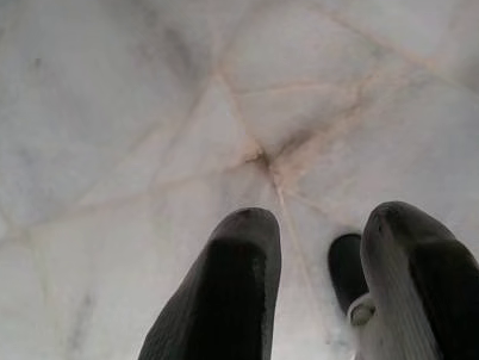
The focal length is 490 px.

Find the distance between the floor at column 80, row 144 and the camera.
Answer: 73.8 cm
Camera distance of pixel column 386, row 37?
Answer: 67.5 cm
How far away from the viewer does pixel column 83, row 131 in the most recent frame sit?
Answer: 73.9 cm
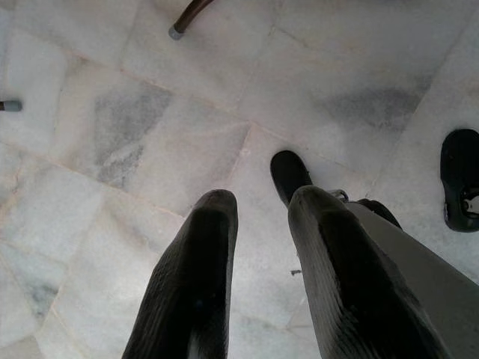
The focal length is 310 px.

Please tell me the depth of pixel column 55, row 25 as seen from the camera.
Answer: 69.1 cm
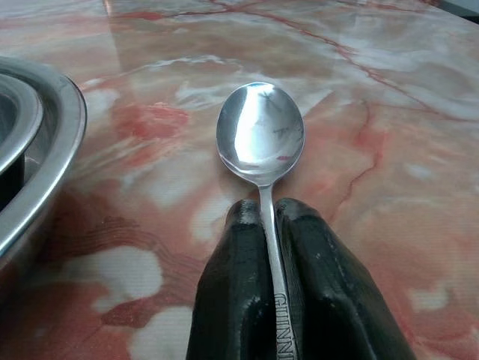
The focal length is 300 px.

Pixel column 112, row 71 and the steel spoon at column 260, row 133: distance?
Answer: 16.9 cm
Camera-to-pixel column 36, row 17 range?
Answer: 39.7 cm
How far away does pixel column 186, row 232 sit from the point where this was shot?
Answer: 12.0 cm
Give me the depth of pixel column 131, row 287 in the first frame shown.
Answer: 71.2 cm
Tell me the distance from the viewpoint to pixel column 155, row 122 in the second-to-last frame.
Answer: 67.9 cm
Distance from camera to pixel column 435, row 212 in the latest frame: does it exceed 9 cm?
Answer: Yes
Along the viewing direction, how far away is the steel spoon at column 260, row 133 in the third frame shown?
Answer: 14.0 cm
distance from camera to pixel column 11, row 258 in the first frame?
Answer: 74.7 cm
